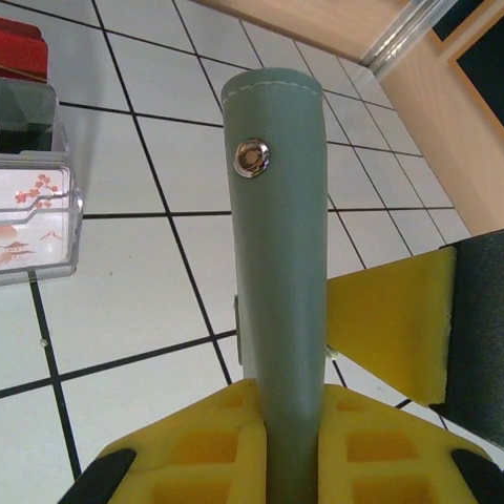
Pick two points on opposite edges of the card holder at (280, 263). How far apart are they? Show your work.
True size ≈ 1.5 cm
Opposite edges: (238, 289), (325, 283)
Size in the image = √((325 − 238)² + (289 − 283)²) = 87 px
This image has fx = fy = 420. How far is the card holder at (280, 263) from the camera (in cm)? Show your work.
Depth = focal length × true size / size in the image = 420 × 1.5 / 87 = 7.2 cm
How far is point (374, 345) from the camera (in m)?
0.097
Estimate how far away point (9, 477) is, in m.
0.187
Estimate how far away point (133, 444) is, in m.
0.066
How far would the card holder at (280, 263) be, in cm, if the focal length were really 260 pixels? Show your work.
Depth = focal length × true size / size in the image = 260 × 1.5 / 87 = 4.5 cm
